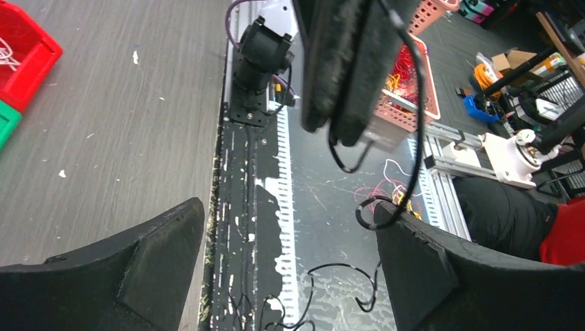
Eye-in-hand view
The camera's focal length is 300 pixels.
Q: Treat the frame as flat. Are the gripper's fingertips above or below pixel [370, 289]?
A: above
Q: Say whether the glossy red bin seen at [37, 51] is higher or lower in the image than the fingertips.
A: higher
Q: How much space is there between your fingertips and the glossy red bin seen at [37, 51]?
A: 44.9 cm
